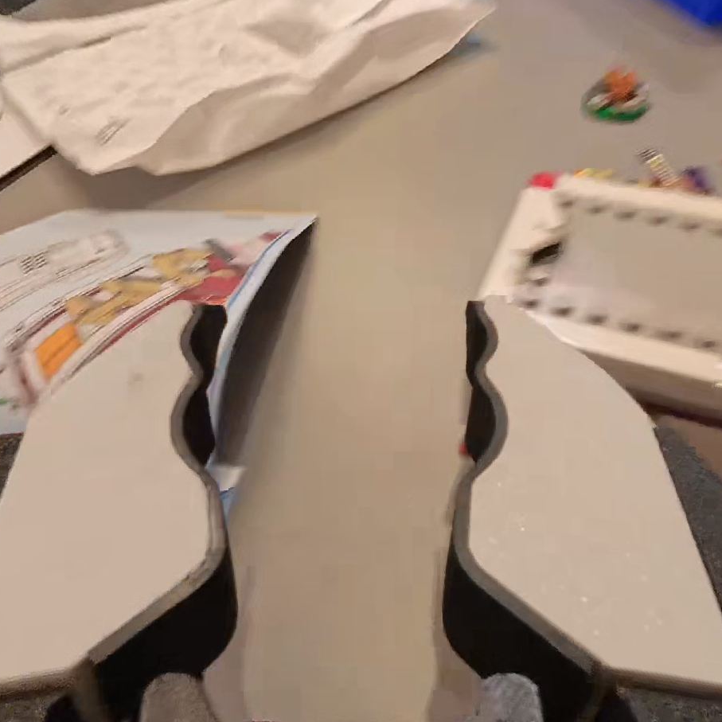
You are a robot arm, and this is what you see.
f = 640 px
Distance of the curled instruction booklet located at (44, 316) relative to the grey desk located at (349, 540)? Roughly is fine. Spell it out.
twelve centimetres
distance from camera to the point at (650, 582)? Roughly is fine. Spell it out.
seven centimetres
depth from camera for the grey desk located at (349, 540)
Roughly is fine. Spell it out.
twenty centimetres
